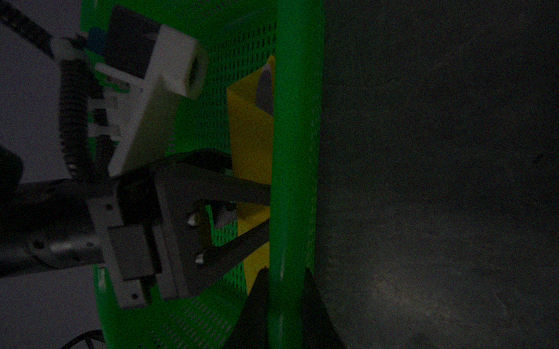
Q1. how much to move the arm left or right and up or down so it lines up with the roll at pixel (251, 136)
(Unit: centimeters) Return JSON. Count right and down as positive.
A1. {"right_cm": -2.3, "down_cm": -3.8}

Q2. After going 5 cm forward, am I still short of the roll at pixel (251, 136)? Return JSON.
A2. {"answer": true}

